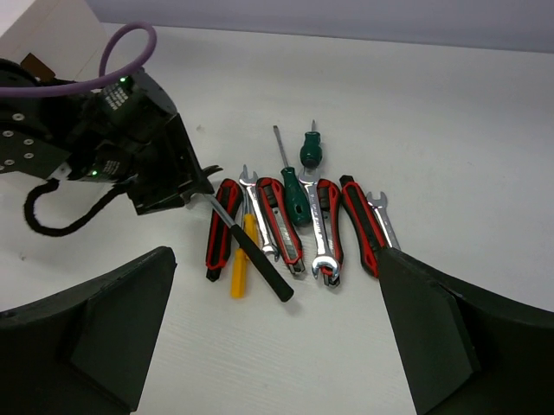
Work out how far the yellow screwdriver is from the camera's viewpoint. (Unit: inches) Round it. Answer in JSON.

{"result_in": 18}

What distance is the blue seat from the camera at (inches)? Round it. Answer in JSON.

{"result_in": null}

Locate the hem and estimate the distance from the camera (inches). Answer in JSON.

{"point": null, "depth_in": null}

